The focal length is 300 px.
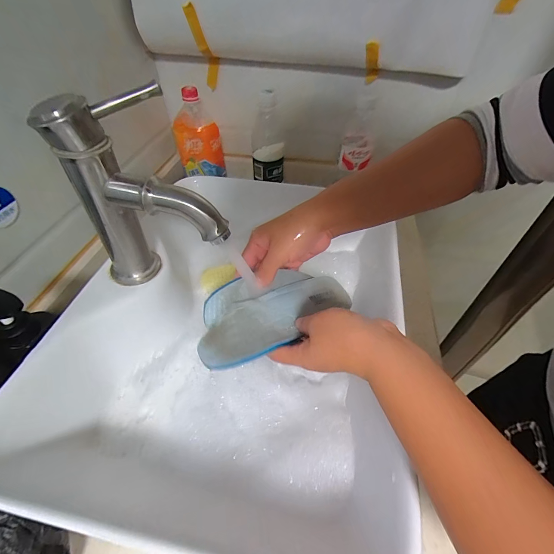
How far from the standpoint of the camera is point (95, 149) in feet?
0.812

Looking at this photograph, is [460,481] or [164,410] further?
[164,410]

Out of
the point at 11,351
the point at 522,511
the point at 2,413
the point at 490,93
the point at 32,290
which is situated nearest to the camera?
the point at 522,511

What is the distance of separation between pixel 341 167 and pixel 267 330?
0.424 m

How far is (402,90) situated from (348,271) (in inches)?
17.80

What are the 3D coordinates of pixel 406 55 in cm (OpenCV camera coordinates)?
(22.1, -37.8, 51.2)

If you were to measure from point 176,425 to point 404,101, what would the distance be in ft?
2.439

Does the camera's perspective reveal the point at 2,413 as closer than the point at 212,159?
Yes

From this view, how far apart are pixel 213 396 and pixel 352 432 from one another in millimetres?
160

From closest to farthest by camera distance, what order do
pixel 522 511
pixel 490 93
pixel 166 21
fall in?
pixel 522 511 < pixel 490 93 < pixel 166 21

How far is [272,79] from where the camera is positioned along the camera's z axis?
23.44 inches

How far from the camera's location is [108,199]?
282 mm

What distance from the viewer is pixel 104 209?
284 mm

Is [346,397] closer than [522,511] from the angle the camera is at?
No

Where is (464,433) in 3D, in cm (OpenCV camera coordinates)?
(11.6, 9.7, 18.6)

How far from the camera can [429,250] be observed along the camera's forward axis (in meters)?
0.864

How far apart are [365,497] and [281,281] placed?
8.63 inches

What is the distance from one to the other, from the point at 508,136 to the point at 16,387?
19.85 inches

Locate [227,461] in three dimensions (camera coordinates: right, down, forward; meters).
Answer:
(-0.051, 0.187, 0.306)

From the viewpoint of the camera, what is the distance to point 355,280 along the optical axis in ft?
1.528

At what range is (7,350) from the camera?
310 millimetres

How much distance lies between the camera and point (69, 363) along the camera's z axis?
1.031ft

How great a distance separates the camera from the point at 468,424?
0.190 m
